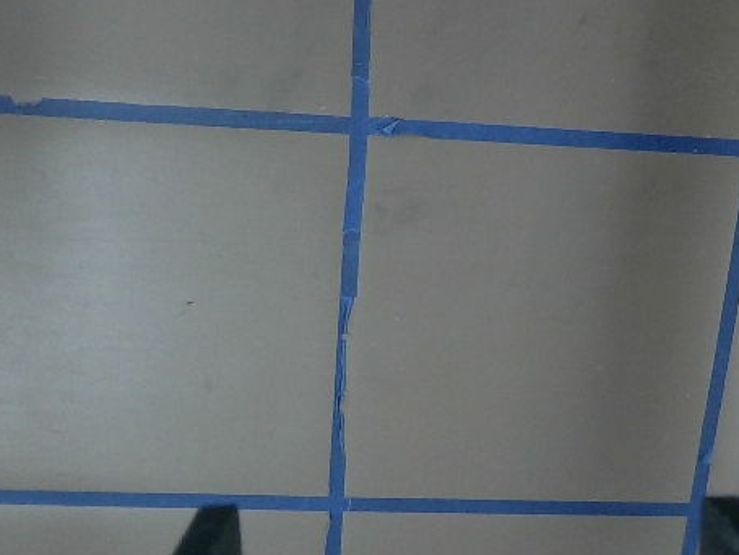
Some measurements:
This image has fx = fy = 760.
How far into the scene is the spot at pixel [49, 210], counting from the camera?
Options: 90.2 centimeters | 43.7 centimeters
43.7 centimeters
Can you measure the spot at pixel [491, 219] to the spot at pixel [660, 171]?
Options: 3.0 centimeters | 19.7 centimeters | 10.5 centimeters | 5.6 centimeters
10.5 centimeters
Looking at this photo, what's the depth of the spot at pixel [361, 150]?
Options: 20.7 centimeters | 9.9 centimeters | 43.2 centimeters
43.2 centimeters
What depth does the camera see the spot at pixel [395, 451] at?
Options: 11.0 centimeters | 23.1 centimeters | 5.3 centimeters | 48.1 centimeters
48.1 centimeters
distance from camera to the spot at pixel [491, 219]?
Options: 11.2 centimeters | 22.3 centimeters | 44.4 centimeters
44.4 centimeters
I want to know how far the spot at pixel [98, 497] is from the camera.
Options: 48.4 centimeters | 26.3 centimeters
48.4 centimeters
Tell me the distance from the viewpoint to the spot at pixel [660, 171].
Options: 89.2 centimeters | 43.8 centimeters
43.8 centimeters
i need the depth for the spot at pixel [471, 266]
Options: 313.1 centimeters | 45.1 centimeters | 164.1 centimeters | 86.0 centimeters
45.1 centimeters
